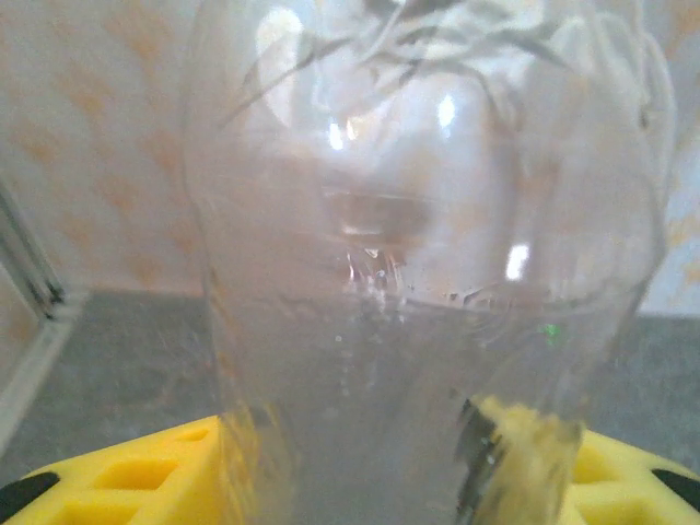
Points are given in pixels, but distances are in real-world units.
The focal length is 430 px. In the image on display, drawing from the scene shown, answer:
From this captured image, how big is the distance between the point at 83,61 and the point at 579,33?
475 mm

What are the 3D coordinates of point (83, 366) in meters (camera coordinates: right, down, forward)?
(-0.320, 0.127, 0.524)

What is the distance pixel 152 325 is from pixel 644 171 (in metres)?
0.636

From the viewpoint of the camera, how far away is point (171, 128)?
46.2cm

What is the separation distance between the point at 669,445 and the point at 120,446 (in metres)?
0.634

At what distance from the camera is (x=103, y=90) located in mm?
434

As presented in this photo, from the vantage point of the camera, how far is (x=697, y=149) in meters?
0.473

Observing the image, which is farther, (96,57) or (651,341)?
(651,341)

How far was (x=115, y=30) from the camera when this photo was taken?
1.299 feet

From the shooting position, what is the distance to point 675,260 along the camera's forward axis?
0.587m

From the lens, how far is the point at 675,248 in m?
0.573

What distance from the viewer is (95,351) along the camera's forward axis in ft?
1.772

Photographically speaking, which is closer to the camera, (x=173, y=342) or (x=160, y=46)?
(x=160, y=46)

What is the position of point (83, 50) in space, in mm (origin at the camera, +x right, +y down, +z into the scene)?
(-250, -204, 409)

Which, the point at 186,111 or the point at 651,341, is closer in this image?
the point at 186,111

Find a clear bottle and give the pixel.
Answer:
(416, 327)

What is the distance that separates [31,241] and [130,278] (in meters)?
0.129

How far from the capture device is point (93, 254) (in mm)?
586
